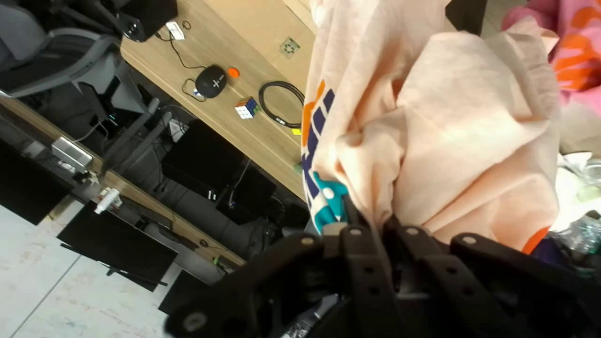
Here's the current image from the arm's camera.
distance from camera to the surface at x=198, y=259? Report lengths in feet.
10.9 ft.
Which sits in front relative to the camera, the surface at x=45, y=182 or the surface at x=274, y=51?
The surface at x=274, y=51.
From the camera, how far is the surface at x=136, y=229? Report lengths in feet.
9.9 ft.
